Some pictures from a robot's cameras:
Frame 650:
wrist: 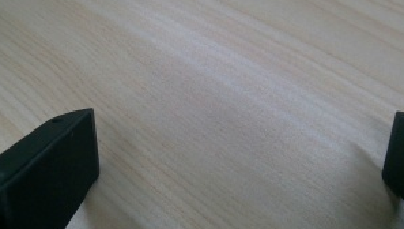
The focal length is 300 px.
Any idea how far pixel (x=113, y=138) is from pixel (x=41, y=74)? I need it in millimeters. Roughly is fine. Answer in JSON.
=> {"result_mm": 42}
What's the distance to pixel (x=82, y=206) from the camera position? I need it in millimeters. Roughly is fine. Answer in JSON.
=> {"result_mm": 98}
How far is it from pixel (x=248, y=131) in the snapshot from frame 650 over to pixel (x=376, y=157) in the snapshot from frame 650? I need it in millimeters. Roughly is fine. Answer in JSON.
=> {"result_mm": 45}
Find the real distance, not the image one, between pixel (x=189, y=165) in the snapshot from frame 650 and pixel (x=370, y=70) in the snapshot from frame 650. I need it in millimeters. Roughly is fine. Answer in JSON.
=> {"result_mm": 80}
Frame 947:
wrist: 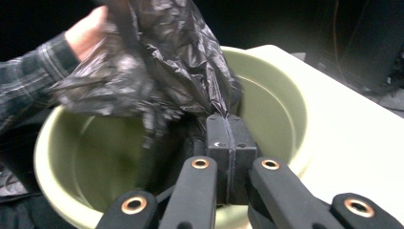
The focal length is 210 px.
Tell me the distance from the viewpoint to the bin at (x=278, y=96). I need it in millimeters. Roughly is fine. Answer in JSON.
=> {"result_mm": 215}
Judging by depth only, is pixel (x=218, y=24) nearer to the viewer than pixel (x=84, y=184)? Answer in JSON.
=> {"result": false}
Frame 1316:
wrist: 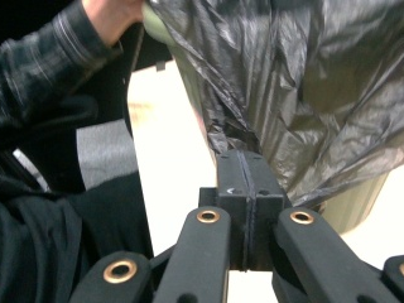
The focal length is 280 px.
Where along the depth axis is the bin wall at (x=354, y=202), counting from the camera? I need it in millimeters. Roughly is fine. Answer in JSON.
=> {"result_mm": 225}
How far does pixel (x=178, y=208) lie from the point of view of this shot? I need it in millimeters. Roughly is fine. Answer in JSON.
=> {"result_mm": 298}
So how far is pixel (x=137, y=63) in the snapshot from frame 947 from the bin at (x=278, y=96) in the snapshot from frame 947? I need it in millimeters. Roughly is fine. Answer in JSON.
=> {"result_mm": 144}
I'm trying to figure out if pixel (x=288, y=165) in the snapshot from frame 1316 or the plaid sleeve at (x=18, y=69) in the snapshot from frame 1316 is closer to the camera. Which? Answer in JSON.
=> {"result": "pixel (x=288, y=165) in the snapshot from frame 1316"}
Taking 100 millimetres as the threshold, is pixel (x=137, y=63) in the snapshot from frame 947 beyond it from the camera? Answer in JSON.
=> {"result": true}
